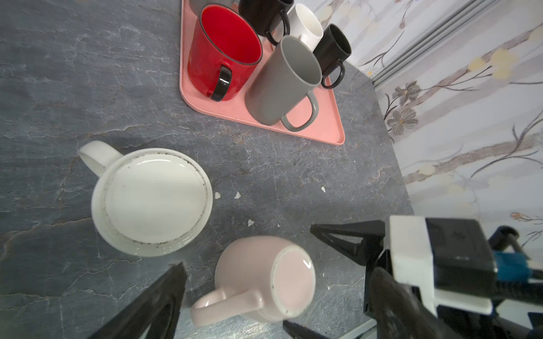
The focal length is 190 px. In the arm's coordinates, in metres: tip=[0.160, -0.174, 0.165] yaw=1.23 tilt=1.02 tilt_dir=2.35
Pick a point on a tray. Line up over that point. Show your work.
Tray: pixel (325, 131)
Spot straight below the gripper: (191, 265)
Offset right in the image ≈ 0.262 m
Offset up in the image ≈ 0.268 m
Image right, in the arm's axes = (cos(yaw), sin(yaw)) = (cos(1.23), sin(1.23)) = (0.334, 0.942)
Image up, in the arm's axes = (-sin(yaw), cos(yaw)) = (-0.942, 0.334)
Move = offset right * image right + offset up * image up = 0.262 * (0.334, 0.942) + 0.268 * (-0.942, 0.334) = (-0.165, 0.336) m
Target = tip + move = (0.160, -0.174) + (-0.165, 0.336) = (-0.005, 0.162) m
Length of the move = sqrt((-0.165)^2 + 0.336^2) = 0.374 m
Lined up to begin with (within 0.02 m)? 0.374 >= 0.02, so no
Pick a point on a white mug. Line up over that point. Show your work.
White mug: pixel (151, 202)
Spot straight below the gripper: (191, 265)
Offset right in the image ≈ -0.056 m
Offset up in the image ≈ 0.044 m
Image right, in the arm's axes = (cos(yaw), sin(yaw)) = (cos(1.23), sin(1.23)) = (0.334, 0.942)
Image up, in the arm's axes = (-sin(yaw), cos(yaw)) = (-0.942, 0.334)
Move = offset right * image right + offset up * image up = -0.056 * (0.334, 0.942) + 0.044 * (-0.942, 0.334) = (-0.060, -0.038) m
Target = tip + move = (0.160, -0.174) + (-0.060, -0.038) = (0.100, -0.212) m
Length of the move = sqrt((-0.060)^2 + (-0.038)^2) = 0.071 m
Lined up to begin with (within 0.02 m)? 0.071 >= 0.02, so no
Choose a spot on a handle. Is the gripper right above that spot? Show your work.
Handle: pixel (99, 154)
Spot straight below the gripper: (191, 265)
Offset right in the image ≈ -0.097 m
Offset up in the image ≈ 0.078 m
Image right, in the arm's axes = (cos(yaw), sin(yaw)) = (cos(1.23), sin(1.23)) = (0.334, 0.942)
Image up, in the arm's axes = (-sin(yaw), cos(yaw)) = (-0.942, 0.334)
Move = offset right * image right + offset up * image up = -0.097 * (0.334, 0.942) + 0.078 * (-0.942, 0.334) = (-0.106, -0.065) m
Target = tip + move = (0.160, -0.174) + (-0.106, -0.065) = (0.054, -0.239) m
Length of the move = sqrt((-0.106)^2 + (-0.065)^2) = 0.124 m
Lined up (within 0.02 m)? 0.124 >= 0.02, so no
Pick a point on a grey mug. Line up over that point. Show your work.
Grey mug: pixel (289, 76)
Spot straight below the gripper: (191, 265)
Offset right in the image ≈ 0.064 m
Offset up in the image ≈ 0.219 m
Image right, in the arm's axes = (cos(yaw), sin(yaw)) = (cos(1.23), sin(1.23)) = (0.334, 0.942)
Image up, in the arm's axes = (-sin(yaw), cos(yaw)) = (-0.942, 0.334)
Move = offset right * image right + offset up * image up = 0.064 * (0.334, 0.942) + 0.219 * (-0.942, 0.334) = (-0.185, 0.133) m
Target = tip + move = (0.160, -0.174) + (-0.185, 0.133) = (-0.025, -0.041) m
Length of the move = sqrt((-0.185)^2 + 0.133^2) = 0.228 m
Lined up to begin with (within 0.02 m)? 0.228 >= 0.02, so no
